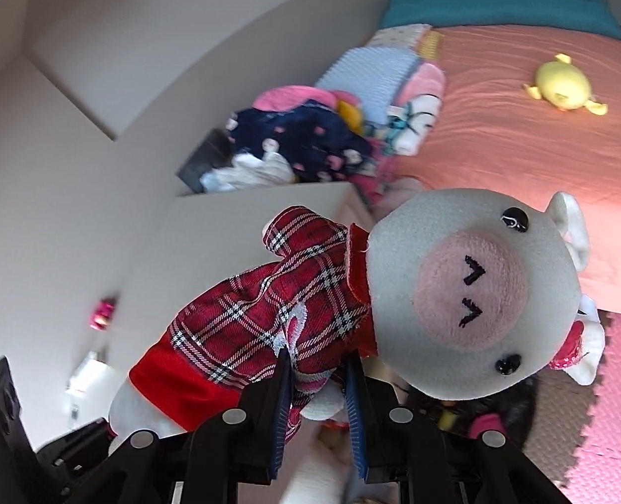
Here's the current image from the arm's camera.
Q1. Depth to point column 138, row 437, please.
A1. Around 60 millimeters.

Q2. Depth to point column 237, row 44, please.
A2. Around 763 millimeters.

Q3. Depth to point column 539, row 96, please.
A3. Around 656 millimeters.

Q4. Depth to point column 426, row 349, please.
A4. Around 86 millimeters.

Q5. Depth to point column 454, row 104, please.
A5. Around 805 millimeters.

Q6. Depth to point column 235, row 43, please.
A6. Around 756 millimeters.

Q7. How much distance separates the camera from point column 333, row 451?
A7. It's about 808 millimeters away.

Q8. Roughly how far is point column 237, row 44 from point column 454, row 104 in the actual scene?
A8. My estimate is 689 millimeters.

